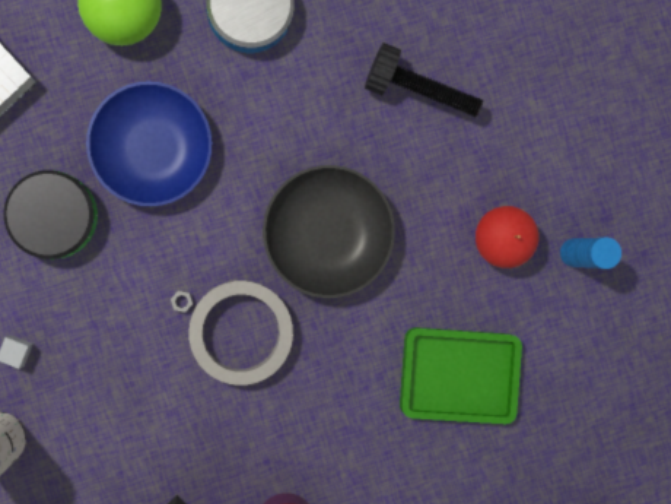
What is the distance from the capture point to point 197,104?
0.92m

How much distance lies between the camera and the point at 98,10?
840 mm

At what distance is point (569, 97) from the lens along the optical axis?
3.158 ft

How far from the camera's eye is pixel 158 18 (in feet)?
2.87

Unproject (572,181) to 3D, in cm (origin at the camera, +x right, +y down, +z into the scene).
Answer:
(24.3, -7.2, 96.3)

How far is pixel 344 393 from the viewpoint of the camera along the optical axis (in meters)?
0.94

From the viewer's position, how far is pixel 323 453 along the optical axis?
0.93 metres

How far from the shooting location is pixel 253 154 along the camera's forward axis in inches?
36.37

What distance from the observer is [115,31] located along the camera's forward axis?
850mm
